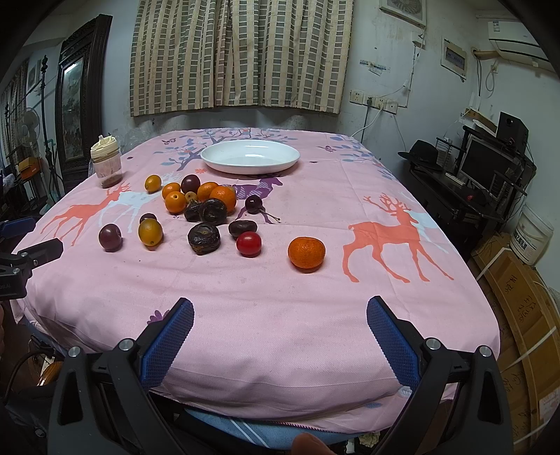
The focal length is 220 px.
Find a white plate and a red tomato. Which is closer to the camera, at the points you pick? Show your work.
White plate: at (247, 157), depth ≈ 56.6 cm
Red tomato: at (249, 244), depth ≈ 25.8 cm
Compare the depths: 25.8 < 56.6
Closer: red tomato
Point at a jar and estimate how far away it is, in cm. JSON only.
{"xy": [105, 152], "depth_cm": 35.9}
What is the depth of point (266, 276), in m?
0.240
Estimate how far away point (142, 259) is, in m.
0.242
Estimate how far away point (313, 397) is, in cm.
14.8
